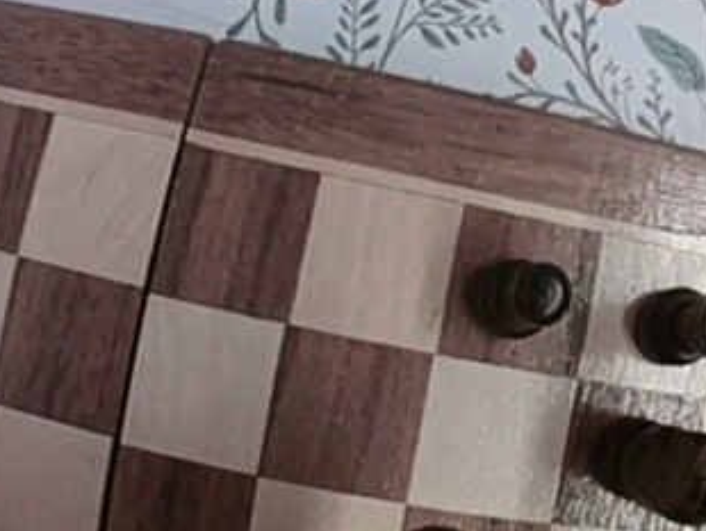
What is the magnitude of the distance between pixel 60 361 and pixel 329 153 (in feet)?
0.227

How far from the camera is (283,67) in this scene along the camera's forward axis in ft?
0.512

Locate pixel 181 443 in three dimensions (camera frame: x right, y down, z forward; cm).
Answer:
(-3.4, 3.5, 14.9)

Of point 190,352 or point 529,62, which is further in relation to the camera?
point 529,62

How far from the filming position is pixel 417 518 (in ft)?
0.488

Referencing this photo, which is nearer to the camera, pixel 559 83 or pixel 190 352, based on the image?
pixel 190 352

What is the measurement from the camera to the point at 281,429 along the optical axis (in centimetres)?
15.0

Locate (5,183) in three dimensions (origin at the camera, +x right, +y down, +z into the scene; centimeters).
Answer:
(-7.4, -1.6, 15.3)

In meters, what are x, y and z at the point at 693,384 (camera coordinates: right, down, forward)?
(0.071, 0.026, 0.152)

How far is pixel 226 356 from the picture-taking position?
0.151m

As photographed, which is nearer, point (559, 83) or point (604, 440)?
point (604, 440)

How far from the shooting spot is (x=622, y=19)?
18.6 centimetres

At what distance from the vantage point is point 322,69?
15.6cm

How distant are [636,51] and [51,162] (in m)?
0.144

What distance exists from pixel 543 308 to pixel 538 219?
33mm

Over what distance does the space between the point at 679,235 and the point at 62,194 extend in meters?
0.130

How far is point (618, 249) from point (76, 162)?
0.373ft

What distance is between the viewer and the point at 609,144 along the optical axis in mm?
156

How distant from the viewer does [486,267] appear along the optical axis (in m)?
0.154

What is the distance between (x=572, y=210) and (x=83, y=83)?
0.106 metres

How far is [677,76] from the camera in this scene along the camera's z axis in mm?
184
